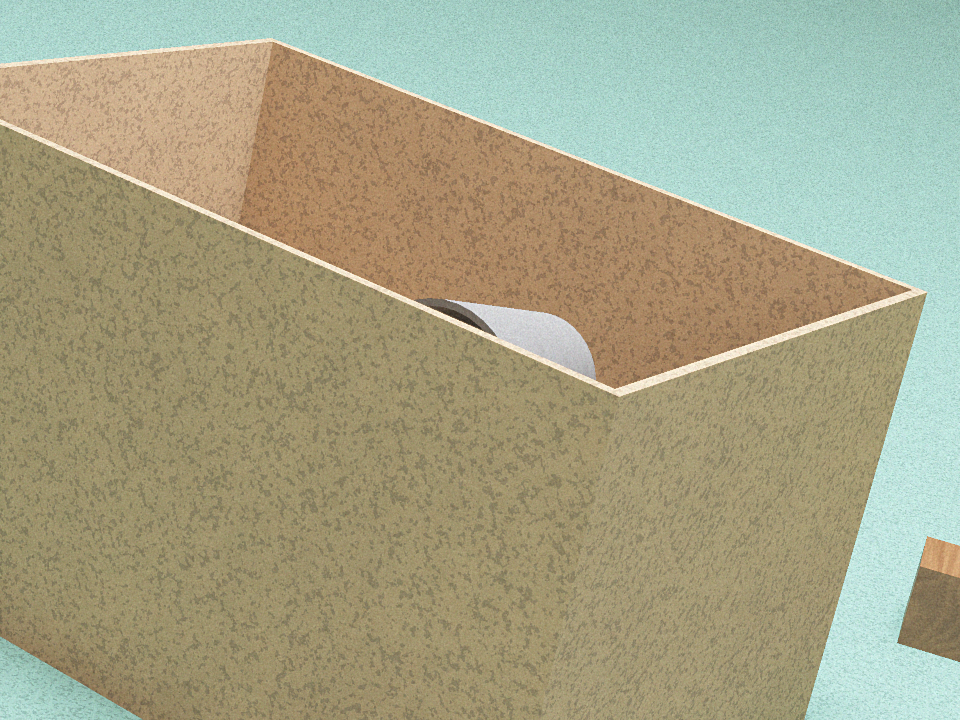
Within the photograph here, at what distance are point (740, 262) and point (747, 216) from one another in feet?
2.867

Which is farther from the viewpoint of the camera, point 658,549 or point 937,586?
point 937,586

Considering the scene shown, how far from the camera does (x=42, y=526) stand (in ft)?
3.463

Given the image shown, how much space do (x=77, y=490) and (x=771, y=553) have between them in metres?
0.294

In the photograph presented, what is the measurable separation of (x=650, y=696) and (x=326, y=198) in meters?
0.372

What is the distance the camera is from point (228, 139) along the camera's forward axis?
1.267m

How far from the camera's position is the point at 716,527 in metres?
0.993

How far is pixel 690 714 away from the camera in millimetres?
1043

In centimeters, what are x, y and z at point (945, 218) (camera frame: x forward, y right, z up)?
(213.1, 40.0, 12.1)

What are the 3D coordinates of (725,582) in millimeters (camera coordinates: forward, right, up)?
(1022, 101, -92)

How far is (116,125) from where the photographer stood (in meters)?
1.191

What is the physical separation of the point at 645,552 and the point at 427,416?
9.9 centimetres

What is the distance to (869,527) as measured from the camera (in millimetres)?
1420

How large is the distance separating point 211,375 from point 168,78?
26.9 centimetres

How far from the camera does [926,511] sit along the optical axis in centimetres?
146.3

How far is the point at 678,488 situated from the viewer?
949mm

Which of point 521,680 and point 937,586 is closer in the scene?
point 521,680

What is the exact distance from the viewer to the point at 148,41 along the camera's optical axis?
212.1 cm

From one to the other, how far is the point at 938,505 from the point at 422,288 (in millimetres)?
403

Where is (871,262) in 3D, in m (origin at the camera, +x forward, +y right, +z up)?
(1.949, 0.307, 0.077)
